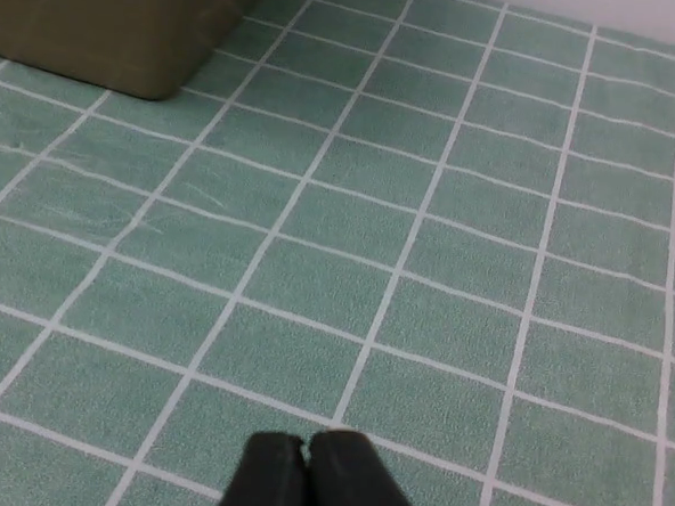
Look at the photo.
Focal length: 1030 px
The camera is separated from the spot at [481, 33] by 538 mm.
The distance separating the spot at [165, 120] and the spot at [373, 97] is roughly 100 mm.
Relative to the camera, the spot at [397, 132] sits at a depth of 452 mm.
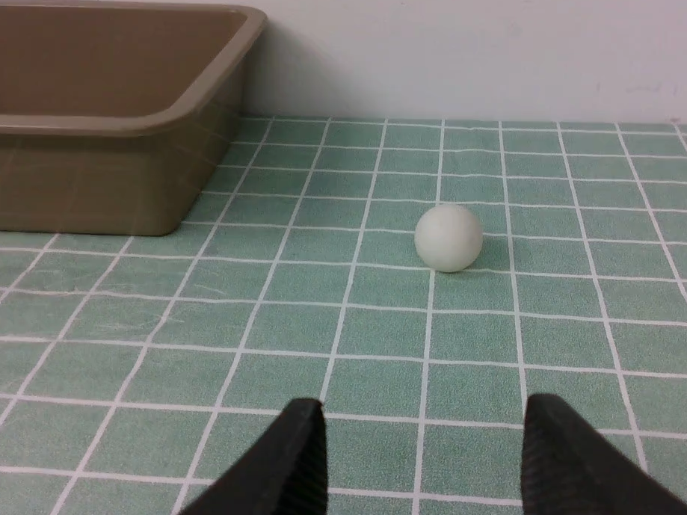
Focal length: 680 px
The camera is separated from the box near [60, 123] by 381 mm.
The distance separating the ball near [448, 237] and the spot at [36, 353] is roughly 226 mm.
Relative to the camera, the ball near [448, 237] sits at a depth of 385 mm.
